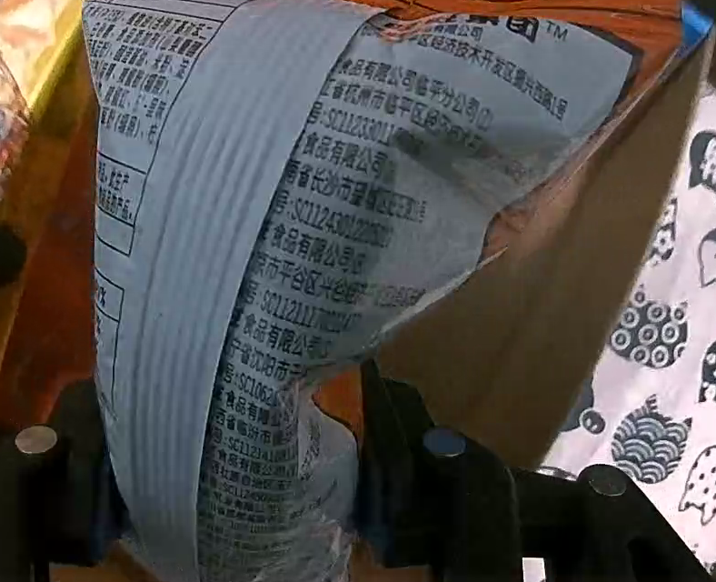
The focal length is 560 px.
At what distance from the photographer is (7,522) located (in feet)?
0.192

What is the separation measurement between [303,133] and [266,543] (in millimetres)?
64

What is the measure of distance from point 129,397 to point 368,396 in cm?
4.3

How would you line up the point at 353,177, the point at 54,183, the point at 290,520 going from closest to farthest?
the point at 353,177, the point at 290,520, the point at 54,183

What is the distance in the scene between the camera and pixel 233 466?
7.3cm

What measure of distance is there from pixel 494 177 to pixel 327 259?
0.023 meters

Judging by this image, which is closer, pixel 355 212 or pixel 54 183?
pixel 355 212

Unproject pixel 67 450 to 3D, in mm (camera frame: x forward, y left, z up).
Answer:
(76, 43, -26)

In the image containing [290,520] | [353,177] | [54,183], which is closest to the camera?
[353,177]

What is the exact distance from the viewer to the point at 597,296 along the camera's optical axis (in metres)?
0.149

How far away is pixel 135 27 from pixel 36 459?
0.065m

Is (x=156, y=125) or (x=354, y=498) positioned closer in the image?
(x=156, y=125)

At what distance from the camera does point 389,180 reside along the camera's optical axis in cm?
6.2

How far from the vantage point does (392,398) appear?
0.328 feet

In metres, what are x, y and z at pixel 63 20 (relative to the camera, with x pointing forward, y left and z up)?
(0.139, 0.088, 0.081)

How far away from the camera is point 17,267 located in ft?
0.493

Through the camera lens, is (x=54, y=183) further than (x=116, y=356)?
Yes

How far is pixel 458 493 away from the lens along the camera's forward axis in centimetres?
7.6

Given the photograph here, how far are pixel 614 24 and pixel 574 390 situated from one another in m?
0.086

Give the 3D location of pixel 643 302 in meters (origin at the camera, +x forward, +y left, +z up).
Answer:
(0.229, -0.129, -0.010)

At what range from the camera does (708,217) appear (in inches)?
8.94

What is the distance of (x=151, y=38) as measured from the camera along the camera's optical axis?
0.210 ft

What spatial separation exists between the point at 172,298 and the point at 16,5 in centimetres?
14.3
